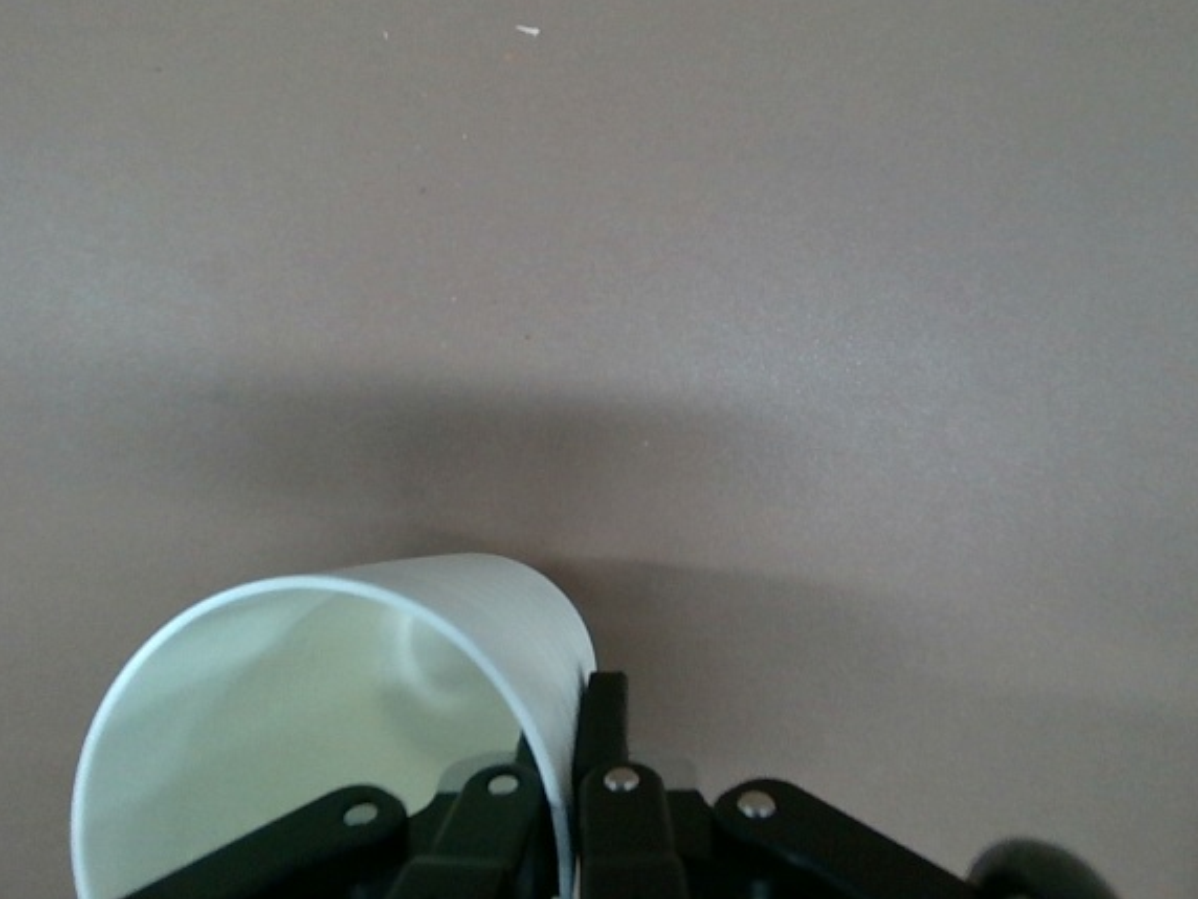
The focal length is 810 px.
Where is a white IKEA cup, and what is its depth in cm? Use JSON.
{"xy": [281, 692], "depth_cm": 16.4}
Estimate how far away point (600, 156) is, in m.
0.210
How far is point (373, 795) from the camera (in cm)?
11.2
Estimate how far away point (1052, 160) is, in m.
0.205
